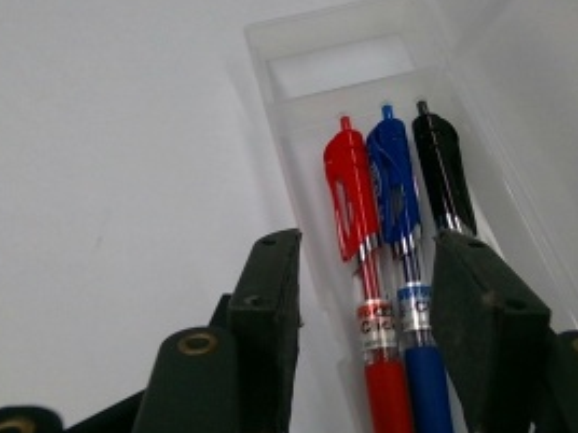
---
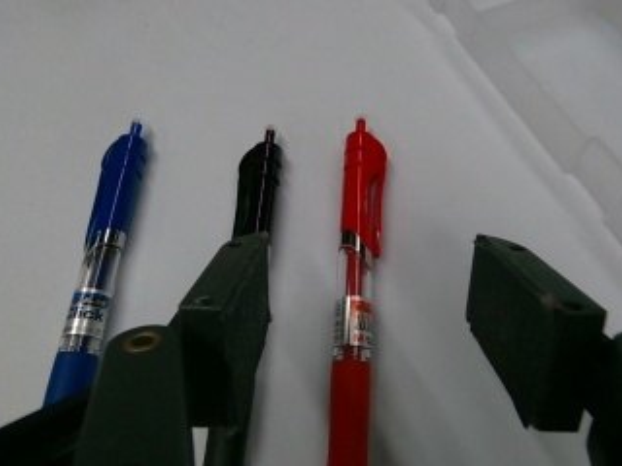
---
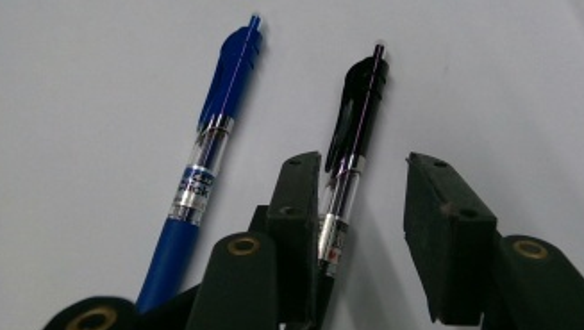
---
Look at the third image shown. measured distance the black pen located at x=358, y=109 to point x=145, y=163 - 8.8 centimeters
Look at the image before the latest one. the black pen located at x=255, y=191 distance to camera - 15.6 centimeters
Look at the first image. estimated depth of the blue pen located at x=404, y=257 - 15.3 centimeters
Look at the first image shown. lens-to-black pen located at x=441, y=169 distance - 16.7 centimeters
